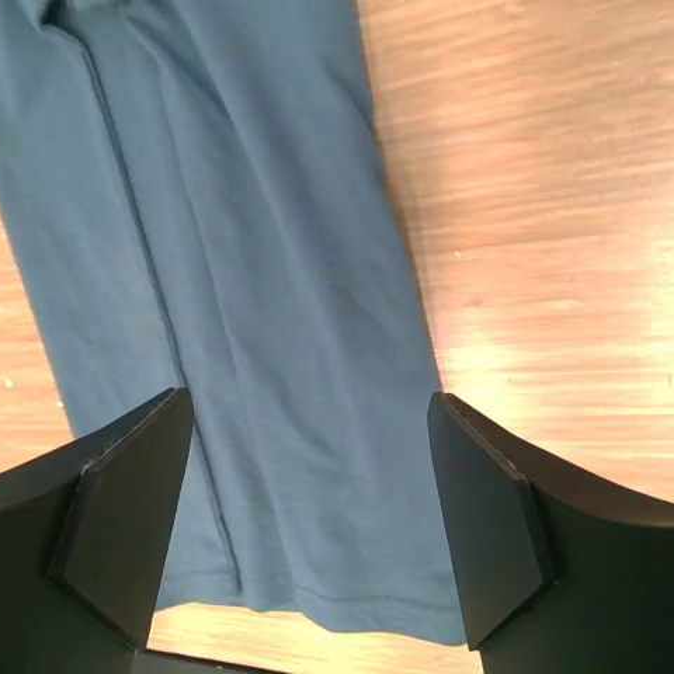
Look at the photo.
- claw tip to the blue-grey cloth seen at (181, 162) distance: 19.0 cm
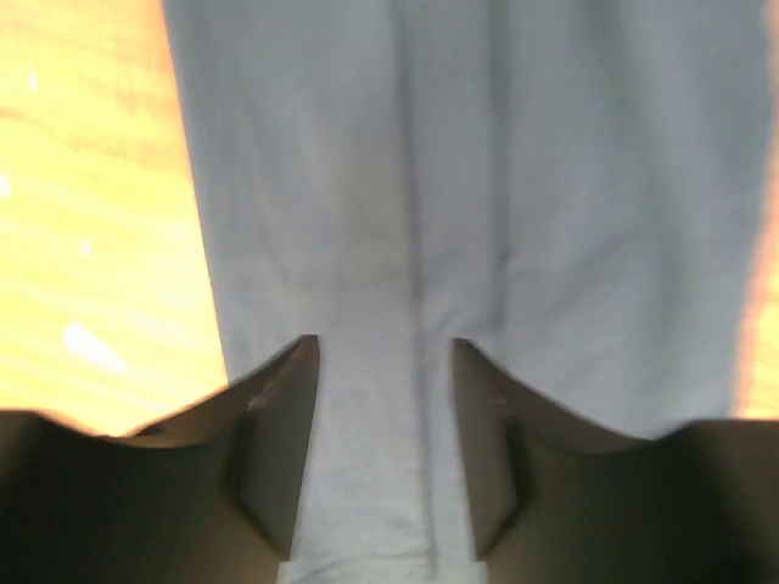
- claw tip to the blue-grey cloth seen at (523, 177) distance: 10.6 cm
